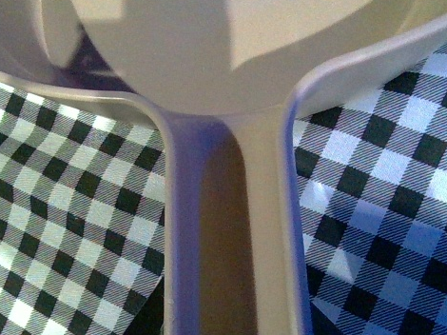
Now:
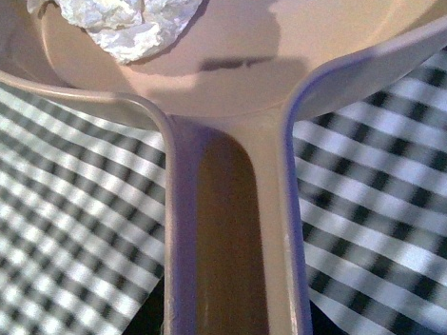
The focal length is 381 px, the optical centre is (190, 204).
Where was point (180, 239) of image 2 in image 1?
moved
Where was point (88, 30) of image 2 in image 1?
out of view
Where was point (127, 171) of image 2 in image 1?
out of view
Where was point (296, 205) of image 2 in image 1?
moved
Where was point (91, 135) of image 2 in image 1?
out of view
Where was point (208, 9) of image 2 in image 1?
out of view
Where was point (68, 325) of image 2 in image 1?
out of view
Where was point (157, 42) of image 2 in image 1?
out of view
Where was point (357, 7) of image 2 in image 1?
out of view
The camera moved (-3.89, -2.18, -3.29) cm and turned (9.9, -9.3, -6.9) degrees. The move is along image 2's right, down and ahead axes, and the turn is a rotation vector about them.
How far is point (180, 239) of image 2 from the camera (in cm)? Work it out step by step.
Same point in image 1: it moved, so can't triangulate
Depth ≈ 8.1 cm
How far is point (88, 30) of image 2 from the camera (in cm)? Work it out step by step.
Same point in image 1: out of view, so can't triangulate
Depth ≈ 17.4 cm
